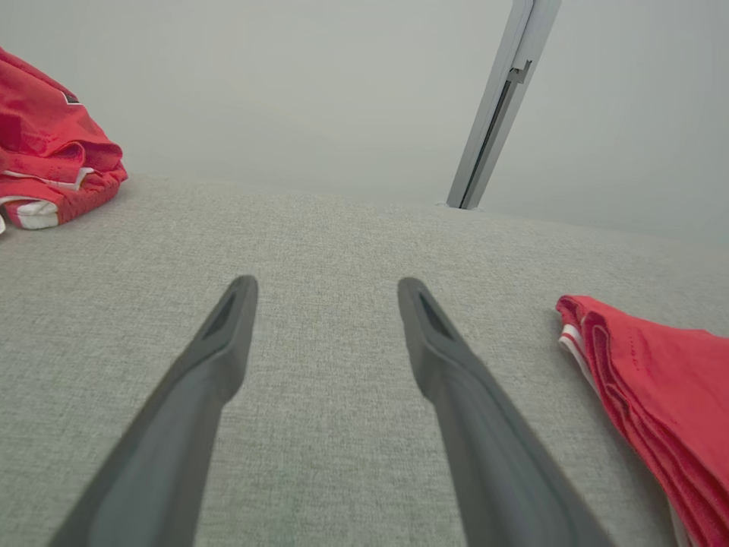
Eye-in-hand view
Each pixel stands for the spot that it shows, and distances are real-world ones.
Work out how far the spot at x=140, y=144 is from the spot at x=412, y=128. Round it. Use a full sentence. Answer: Measured point to point, the spot at x=140, y=144 and the spot at x=412, y=128 are 19 inches apart.
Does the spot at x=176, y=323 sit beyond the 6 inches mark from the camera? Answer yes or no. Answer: Yes
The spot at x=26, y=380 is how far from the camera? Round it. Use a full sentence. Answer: The spot at x=26, y=380 appears at a camera distance of 6 inches.
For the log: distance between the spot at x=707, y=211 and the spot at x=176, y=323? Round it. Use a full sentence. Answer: Measured point to point, the spot at x=707, y=211 and the spot at x=176, y=323 are 38 inches apart.
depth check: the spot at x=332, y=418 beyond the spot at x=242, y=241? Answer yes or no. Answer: No
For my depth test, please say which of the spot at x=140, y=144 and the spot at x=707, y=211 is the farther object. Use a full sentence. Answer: Looking at the spot at x=140, y=144 and the spot at x=707, y=211, the one further back is the spot at x=707, y=211.
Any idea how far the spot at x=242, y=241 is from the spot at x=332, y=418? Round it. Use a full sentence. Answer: The Euclidean distance from the spot at x=242, y=241 to the spot at x=332, y=418 measures 6 inches.
